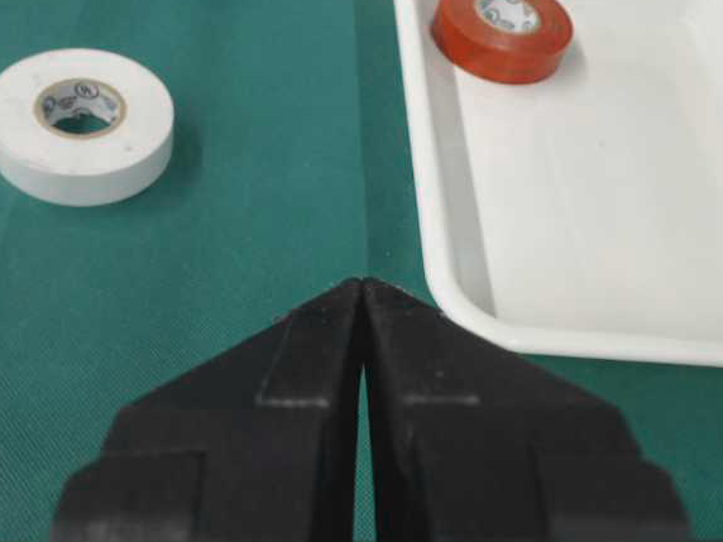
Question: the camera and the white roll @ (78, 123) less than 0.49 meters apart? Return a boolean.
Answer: True

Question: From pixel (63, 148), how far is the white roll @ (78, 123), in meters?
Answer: 0.038 meters

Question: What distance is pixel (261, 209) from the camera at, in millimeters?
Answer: 349 millimeters

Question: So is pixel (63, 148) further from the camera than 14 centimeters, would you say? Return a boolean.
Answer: True

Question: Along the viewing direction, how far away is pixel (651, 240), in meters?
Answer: 0.388 meters

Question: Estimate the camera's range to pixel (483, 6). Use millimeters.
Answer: 439 millimeters

